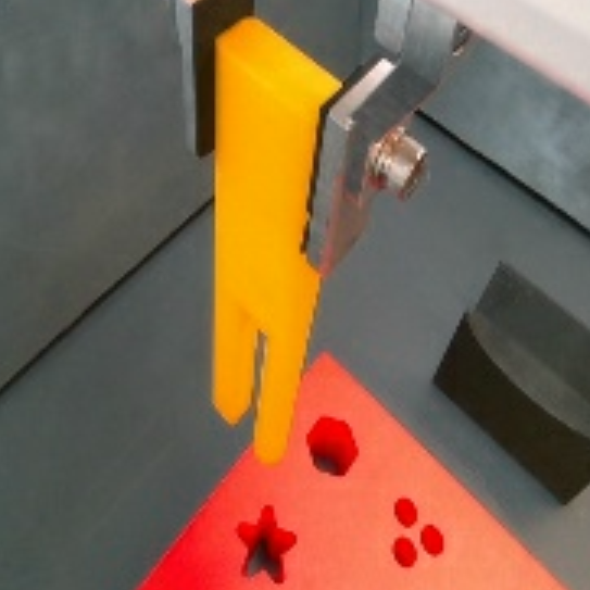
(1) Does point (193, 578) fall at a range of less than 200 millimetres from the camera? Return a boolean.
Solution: False
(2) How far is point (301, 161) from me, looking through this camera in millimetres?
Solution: Approximately 137 millimetres.
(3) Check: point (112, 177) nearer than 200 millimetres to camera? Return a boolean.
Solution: False
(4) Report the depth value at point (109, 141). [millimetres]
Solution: Approximately 444 millimetres.
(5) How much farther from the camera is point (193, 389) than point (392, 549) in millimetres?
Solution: Approximately 88 millimetres.
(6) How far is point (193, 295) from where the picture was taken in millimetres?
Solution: Approximately 469 millimetres.
